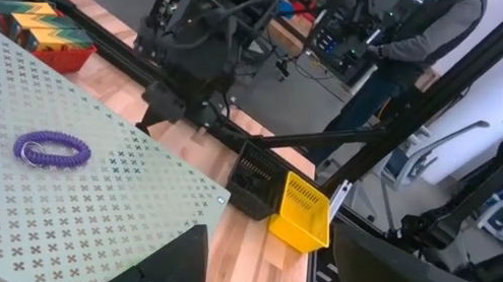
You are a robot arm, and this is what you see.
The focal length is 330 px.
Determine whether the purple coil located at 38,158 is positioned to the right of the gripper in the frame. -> no
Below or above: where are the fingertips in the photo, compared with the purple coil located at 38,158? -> below
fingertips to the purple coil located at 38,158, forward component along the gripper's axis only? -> 16.9 centimetres
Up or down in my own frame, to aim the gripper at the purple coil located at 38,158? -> down
